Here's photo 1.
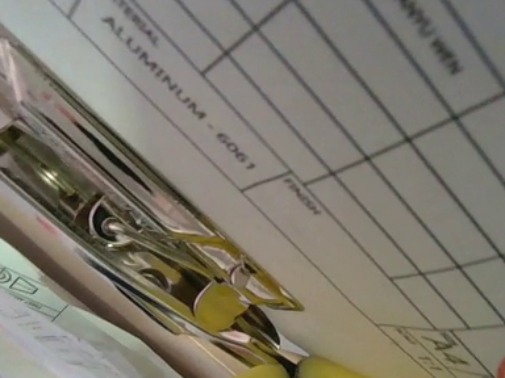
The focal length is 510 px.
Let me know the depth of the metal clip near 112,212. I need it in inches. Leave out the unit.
3
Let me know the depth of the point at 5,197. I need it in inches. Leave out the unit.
5
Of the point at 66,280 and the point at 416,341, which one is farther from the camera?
point at 66,280
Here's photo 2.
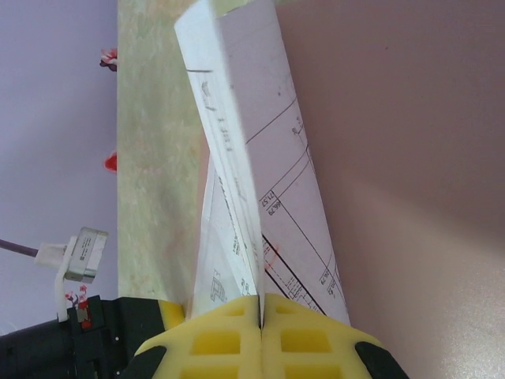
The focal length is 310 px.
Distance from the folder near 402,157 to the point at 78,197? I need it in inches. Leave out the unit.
22
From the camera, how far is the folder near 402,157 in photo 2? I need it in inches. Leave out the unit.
5
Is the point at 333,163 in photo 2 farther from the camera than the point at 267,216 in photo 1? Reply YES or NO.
YES.
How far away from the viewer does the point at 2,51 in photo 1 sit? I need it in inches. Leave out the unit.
3
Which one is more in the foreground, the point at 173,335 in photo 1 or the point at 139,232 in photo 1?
point at 139,232 in photo 1
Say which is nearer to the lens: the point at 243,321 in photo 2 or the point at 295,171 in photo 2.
point at 243,321 in photo 2
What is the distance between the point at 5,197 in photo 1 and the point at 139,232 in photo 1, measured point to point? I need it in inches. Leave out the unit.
2
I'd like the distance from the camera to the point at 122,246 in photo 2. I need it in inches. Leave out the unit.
20
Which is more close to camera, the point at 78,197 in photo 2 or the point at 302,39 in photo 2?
point at 302,39 in photo 2
